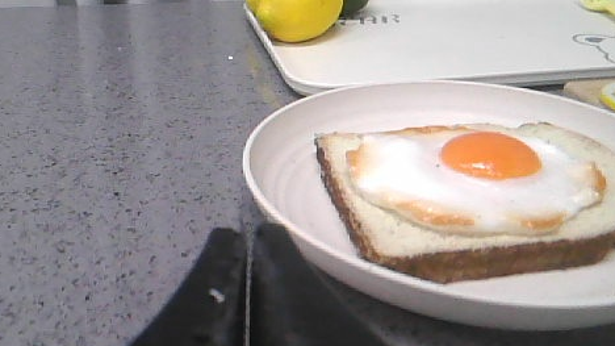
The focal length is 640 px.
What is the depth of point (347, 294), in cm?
24.8
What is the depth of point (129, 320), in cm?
23.4
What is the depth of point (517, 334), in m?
0.224
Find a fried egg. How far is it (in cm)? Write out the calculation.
Position in the image: (457, 179)
Endpoints: (351, 178), (604, 182)
Apparent size = √((604 − 351)² + (182 − 178)²) = 253 px
Physical size ≈ 10.7 cm
Distance from the camera = focal length × physical size ÷ apparent size = 640 × 10.7 ÷ 253 = 27.1 cm
